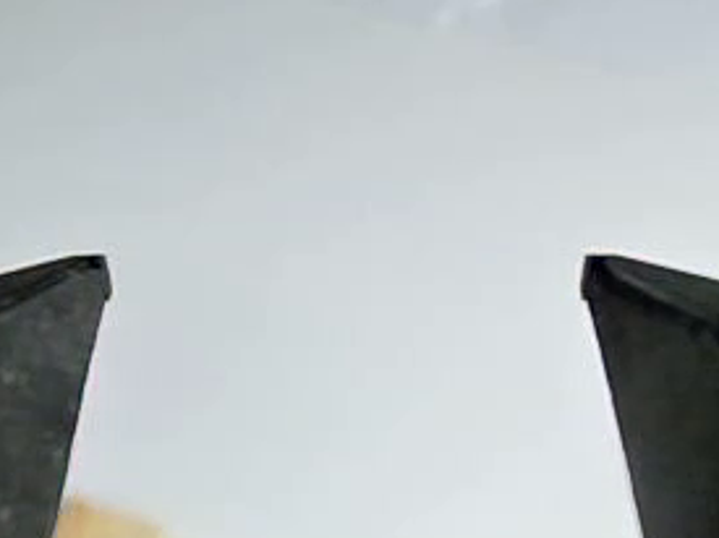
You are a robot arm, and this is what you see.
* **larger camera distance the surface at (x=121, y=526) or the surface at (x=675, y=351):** The surface at (x=121, y=526)
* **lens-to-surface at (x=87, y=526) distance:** 216mm
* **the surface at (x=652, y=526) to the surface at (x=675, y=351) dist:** 20mm
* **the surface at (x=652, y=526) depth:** 82mm
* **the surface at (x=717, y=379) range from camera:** 68mm
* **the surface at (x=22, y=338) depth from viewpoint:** 80mm
